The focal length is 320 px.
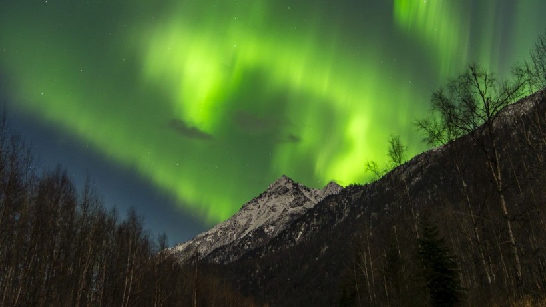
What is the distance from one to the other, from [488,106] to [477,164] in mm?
7436

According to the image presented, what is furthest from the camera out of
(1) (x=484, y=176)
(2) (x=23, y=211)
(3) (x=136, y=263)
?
(3) (x=136, y=263)

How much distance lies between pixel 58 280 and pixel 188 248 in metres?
31.7

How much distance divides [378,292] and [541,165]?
26265 mm

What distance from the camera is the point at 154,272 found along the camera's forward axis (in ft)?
149

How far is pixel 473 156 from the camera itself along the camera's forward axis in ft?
58.7

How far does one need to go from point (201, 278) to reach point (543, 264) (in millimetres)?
68594

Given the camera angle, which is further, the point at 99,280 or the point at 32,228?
the point at 99,280

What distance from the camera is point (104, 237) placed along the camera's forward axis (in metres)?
39.2

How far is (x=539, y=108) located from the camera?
776 inches

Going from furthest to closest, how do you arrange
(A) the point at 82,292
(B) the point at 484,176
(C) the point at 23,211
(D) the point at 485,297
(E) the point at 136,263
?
(E) the point at 136,263, (A) the point at 82,292, (C) the point at 23,211, (B) the point at 484,176, (D) the point at 485,297

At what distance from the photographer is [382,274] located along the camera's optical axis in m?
33.9

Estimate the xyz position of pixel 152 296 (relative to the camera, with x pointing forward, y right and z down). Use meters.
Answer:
(45.81, -17.08, 20.23)

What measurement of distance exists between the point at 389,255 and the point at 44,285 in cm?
3257

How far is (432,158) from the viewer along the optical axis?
64.4 feet

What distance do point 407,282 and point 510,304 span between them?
65.3 ft

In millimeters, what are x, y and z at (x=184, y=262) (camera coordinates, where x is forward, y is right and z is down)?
(66812, -18324, 22373)

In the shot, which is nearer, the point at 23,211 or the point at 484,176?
the point at 484,176

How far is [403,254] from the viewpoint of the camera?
4206 centimetres

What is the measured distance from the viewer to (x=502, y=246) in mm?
23938

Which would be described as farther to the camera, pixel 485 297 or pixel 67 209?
pixel 67 209

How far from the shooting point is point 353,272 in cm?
4559

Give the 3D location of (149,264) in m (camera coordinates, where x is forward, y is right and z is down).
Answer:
(47.00, -17.91, 16.12)
